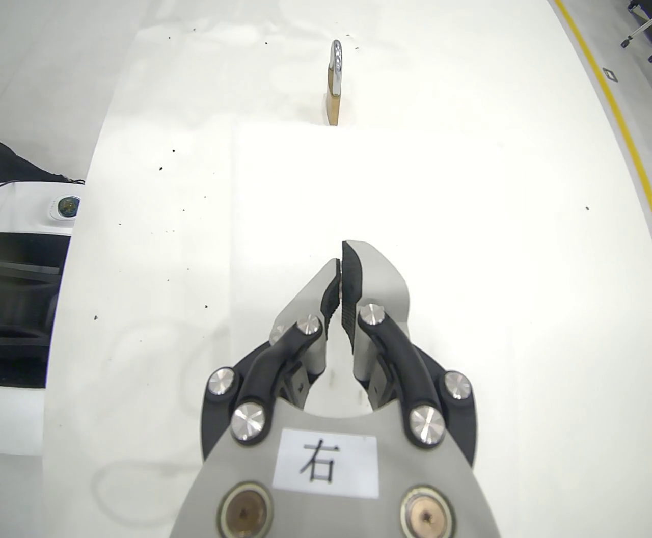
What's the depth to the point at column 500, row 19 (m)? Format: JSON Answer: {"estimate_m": 0.313}
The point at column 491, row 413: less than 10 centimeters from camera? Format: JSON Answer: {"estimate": false}
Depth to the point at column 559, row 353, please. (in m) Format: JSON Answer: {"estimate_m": 0.198}
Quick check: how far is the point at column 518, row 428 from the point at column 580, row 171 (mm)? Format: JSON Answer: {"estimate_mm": 274}
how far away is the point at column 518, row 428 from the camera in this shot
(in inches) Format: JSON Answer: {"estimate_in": 7.1}
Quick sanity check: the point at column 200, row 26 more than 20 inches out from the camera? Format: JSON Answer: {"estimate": false}
